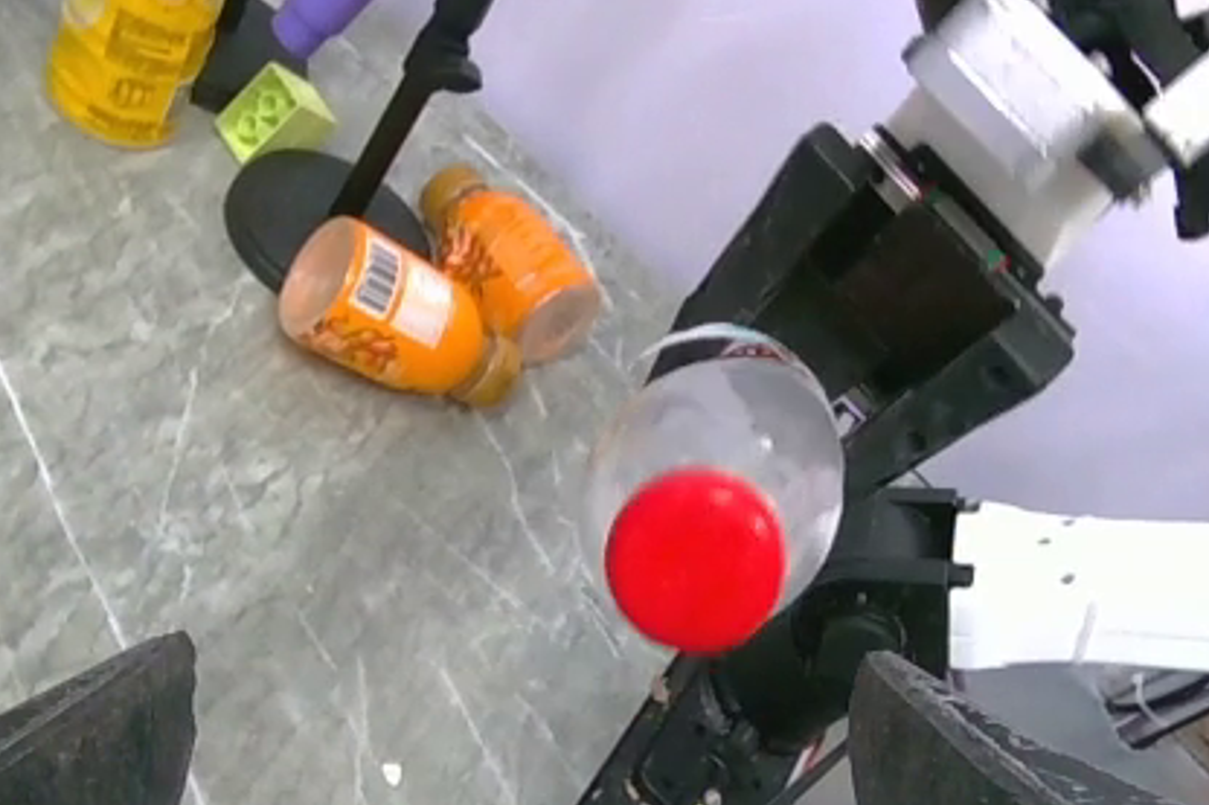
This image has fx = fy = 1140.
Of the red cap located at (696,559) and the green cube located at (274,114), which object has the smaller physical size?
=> The red cap.
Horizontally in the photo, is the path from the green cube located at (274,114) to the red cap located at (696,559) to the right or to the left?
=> Right.
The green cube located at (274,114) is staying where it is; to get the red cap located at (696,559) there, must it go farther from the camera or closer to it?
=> Farther.
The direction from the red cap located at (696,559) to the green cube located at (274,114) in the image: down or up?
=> Up.
